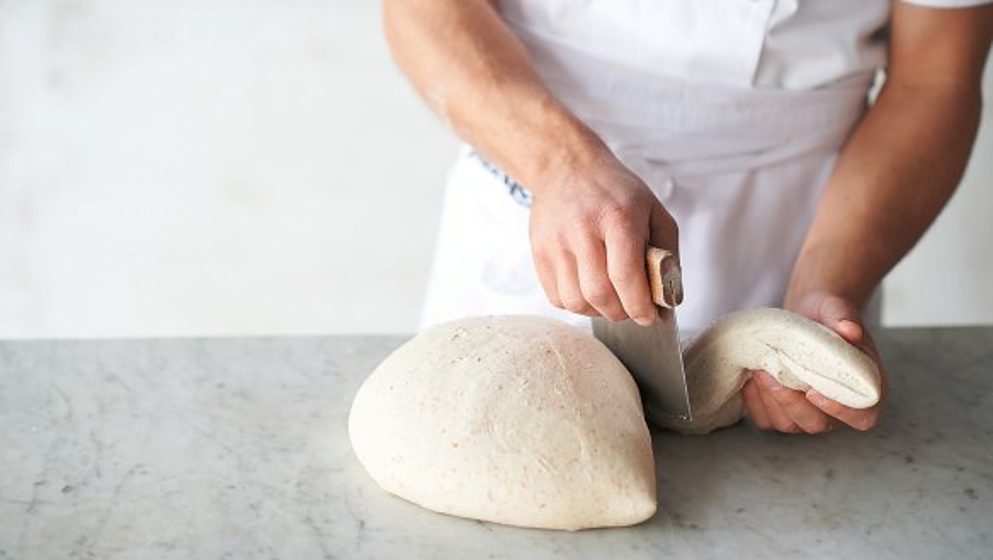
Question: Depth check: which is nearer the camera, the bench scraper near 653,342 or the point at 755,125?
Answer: The bench scraper near 653,342

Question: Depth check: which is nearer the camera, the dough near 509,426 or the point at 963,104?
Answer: The dough near 509,426

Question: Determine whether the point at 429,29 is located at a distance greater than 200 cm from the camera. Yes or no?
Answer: No

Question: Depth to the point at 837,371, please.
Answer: 122.2 cm

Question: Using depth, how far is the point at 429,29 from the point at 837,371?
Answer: 43.7 cm

